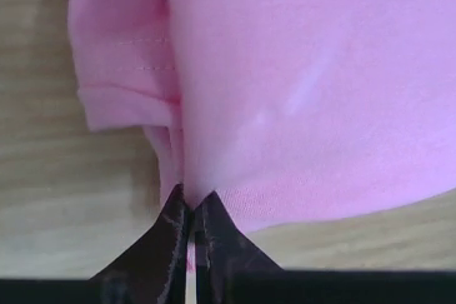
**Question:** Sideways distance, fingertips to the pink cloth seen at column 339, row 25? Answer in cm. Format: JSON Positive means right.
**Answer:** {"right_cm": 4.5}

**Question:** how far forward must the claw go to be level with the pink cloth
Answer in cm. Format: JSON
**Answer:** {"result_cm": 4.2}

